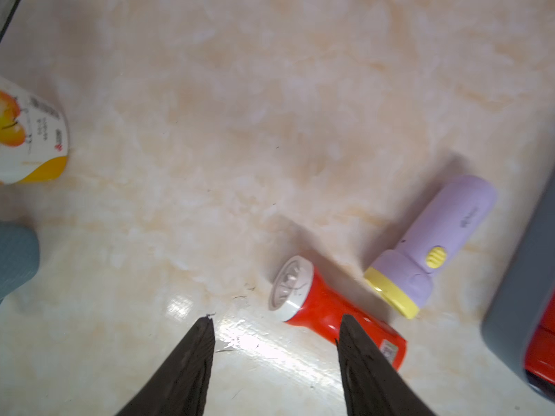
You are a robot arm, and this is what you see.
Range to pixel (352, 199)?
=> Maybe 216 millimeters.
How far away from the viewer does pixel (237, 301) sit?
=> I'd say 213 millimeters.
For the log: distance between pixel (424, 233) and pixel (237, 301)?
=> About 169 millimeters apart.
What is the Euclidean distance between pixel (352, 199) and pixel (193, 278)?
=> Straight line: 160 millimeters.
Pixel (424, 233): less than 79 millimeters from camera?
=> No.
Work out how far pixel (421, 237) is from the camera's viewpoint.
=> Its depth is about 193 millimeters.
